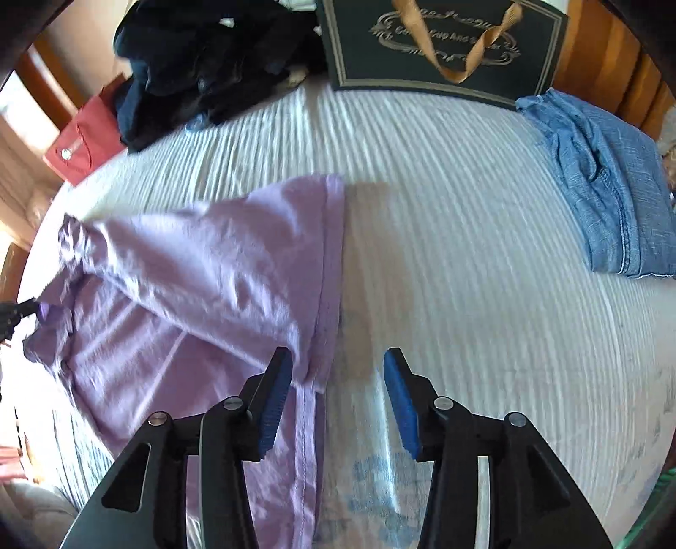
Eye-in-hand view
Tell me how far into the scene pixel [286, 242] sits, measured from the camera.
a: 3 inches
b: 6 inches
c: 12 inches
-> b
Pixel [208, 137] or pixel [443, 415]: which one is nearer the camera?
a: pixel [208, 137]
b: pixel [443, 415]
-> b
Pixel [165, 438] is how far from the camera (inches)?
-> 2 inches.
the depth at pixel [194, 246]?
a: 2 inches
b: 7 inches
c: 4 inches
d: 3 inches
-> b
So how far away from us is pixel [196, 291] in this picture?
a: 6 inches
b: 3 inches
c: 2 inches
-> a
